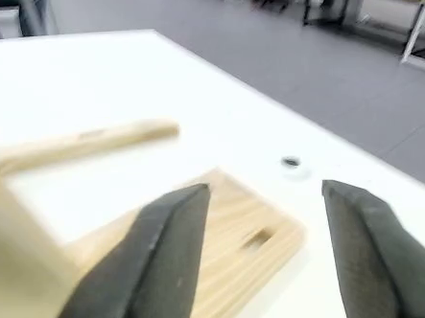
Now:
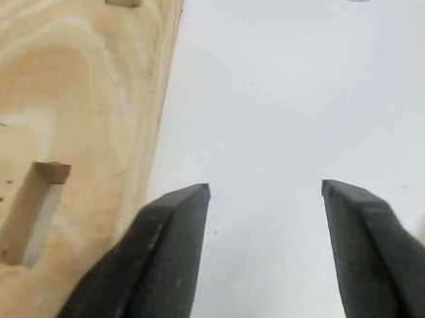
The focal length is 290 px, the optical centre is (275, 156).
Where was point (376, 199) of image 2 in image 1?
on the gripper
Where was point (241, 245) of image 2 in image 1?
out of view
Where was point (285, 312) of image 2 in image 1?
out of view
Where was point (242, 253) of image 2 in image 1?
out of view
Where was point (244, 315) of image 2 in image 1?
out of view
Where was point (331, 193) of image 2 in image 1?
on the gripper
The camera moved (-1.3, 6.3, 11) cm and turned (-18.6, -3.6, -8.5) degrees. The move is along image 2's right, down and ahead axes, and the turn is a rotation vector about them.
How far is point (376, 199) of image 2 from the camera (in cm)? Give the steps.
Match in image 1: it moves with the camera, so can't triangulate
Depth ≈ 7.9 cm
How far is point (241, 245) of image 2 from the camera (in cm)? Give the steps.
Match in image 1: out of view, so can't triangulate
Depth ≈ 14.1 cm
